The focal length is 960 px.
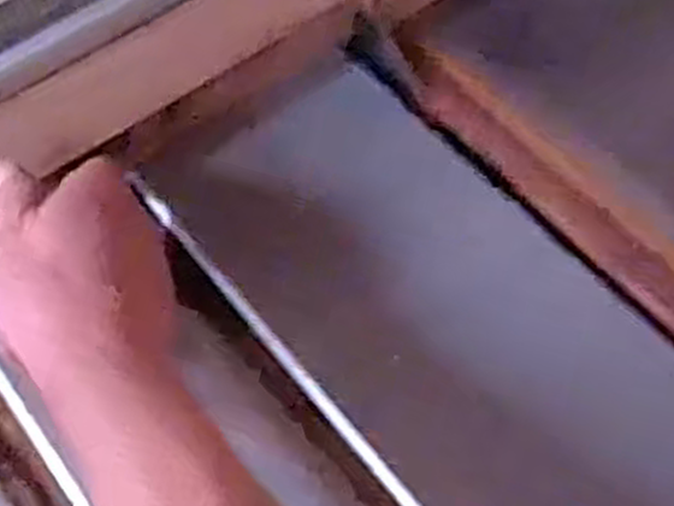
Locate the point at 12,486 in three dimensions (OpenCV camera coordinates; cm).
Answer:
(-13.7, 9.9, 39.8)

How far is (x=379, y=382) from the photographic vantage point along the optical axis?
17.37 inches

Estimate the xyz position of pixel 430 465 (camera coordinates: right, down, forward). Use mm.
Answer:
(36, 88, 428)

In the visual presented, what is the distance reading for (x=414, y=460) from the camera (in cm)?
42.8

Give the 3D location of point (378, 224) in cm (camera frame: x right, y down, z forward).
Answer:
(1.8, -1.4, 46.8)

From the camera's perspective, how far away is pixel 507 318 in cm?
46.0

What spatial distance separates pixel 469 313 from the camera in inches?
18.06

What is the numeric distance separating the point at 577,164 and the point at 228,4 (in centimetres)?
19.5

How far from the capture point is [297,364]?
437mm

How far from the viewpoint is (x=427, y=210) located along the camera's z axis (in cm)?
47.7

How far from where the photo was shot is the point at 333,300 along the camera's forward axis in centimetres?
45.1

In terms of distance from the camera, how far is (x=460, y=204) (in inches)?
18.99

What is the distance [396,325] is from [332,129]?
0.102m

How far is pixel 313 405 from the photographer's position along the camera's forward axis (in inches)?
17.06

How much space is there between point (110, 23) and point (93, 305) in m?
0.191
